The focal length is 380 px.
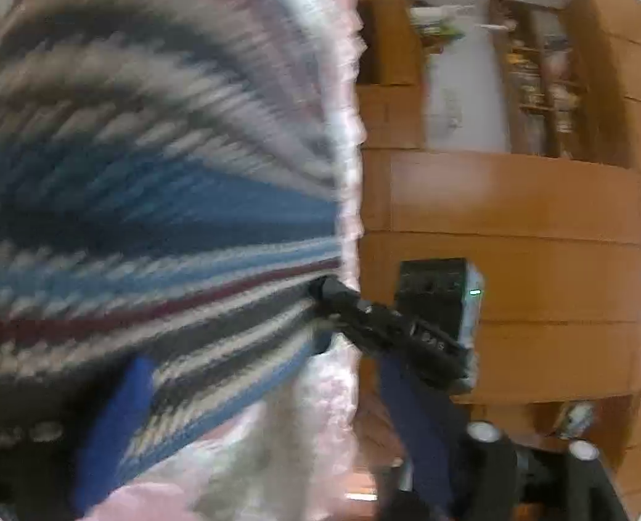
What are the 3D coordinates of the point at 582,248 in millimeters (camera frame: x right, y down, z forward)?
(1223, -55, 1448)

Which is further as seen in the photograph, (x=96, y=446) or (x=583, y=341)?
(x=583, y=341)

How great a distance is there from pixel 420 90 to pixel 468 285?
1.554 metres

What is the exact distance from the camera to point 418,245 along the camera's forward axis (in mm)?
1589

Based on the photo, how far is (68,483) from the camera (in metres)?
0.056

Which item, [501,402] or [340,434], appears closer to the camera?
[340,434]

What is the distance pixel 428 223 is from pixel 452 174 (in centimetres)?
25.0

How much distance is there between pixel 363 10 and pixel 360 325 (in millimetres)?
1905

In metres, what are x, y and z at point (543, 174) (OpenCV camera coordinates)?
(1.036, -0.387, 1.492)

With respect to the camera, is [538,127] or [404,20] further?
[538,127]

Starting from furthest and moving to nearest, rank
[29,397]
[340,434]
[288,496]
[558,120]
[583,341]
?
[558,120], [583,341], [340,434], [288,496], [29,397]

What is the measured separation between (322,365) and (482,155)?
146.4 centimetres

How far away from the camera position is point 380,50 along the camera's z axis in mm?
1621

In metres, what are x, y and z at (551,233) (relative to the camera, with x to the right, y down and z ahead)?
(1.050, -0.118, 1.479)

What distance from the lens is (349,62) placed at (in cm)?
66.2

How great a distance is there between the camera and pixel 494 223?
1533mm

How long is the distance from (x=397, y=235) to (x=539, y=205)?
69.1 cm

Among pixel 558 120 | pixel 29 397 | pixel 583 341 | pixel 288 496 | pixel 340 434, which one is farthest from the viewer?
pixel 558 120

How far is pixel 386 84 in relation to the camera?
63.65 inches

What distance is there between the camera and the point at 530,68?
1.887m

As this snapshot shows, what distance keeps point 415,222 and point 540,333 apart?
0.776 meters

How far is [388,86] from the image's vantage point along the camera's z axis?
5.296ft

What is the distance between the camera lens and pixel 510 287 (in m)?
1.512
